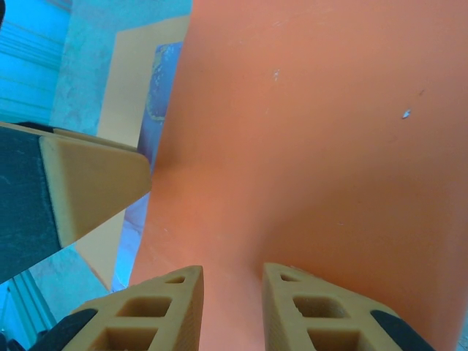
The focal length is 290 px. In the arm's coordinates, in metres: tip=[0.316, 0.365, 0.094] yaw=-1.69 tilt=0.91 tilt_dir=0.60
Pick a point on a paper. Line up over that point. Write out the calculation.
Paper: at (314, 146)
Spot straight below the gripper: (242, 275)
Gap right in the picture ~ 0.029 m
Gap up in the picture ~ 0.039 m
Picture right, in the arm's axes = (cos(yaw), sin(yaw)) = (cos(-1.69), sin(-1.69)) = (-0.119, -0.993)
Picture up, in the arm's axes = (-sin(yaw), cos(yaw)) = (0.993, -0.119)
Move = gap right * picture right + gap up * picture up = 0.029 * (-0.119, -0.993) + 0.039 * (0.993, -0.119) = (0.035, -0.033) m
New position = tip + move = (0.316, 0.365) + (0.035, -0.033) = (0.351, 0.332) m
Length of the move = sqrt(0.035**2 + (-0.033)**2) = 0.048 m
Lined up before the move (within 0.02 m)? 0.048 >= 0.02, so no
